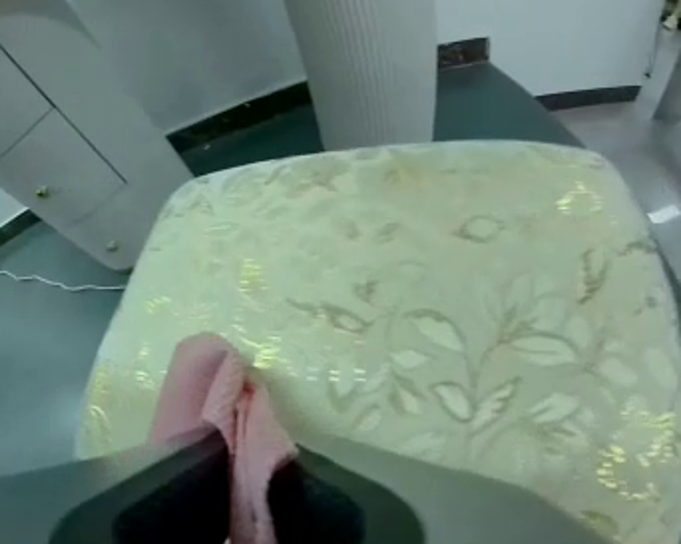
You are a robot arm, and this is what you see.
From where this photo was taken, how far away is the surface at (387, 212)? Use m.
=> 0.170 m
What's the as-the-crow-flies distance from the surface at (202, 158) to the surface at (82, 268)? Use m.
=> 0.591 m
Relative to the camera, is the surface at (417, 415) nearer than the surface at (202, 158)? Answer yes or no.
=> yes
